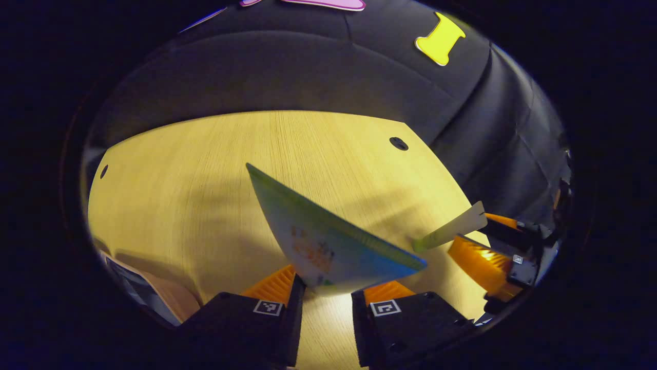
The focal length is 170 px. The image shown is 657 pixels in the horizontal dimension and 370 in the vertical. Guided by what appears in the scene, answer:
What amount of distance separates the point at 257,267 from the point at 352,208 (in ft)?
0.498

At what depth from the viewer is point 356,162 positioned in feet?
0.969

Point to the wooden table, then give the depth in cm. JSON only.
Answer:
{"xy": [206, 169], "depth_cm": 20.7}

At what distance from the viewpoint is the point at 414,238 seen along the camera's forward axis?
226 mm

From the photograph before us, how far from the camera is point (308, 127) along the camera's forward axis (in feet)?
1.070

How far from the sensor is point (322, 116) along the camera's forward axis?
367mm

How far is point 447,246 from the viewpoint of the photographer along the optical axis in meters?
0.223

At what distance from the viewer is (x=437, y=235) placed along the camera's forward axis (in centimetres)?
17.6

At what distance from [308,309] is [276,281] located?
0.270ft

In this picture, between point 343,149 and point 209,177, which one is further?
point 343,149

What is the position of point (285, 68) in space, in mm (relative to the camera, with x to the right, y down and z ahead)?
(-84, -256, 230)

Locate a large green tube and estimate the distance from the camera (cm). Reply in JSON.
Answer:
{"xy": [318, 241], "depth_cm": 5.5}

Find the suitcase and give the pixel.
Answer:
(149,296)

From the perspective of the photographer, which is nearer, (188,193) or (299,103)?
(188,193)

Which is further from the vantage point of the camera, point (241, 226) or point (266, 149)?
point (266, 149)

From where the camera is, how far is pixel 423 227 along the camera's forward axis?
0.797 ft

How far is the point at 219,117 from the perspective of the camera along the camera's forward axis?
0.937 ft

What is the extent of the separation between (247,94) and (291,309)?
38.4 centimetres

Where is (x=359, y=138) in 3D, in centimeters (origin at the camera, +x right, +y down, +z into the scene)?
(6.5, -12.1, 34.6)

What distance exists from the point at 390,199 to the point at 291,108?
1.020 feet

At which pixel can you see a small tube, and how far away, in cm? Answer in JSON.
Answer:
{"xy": [452, 232], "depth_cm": 15.1}
